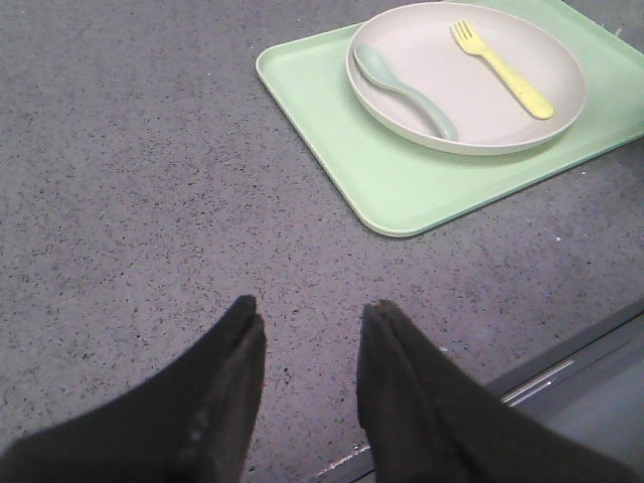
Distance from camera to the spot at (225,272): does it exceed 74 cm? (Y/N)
N
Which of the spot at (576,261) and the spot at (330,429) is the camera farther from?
the spot at (576,261)
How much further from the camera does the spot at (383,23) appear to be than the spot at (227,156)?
9.1 cm
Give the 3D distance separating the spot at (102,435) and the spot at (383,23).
52.1 cm
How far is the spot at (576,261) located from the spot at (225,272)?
25.9 cm
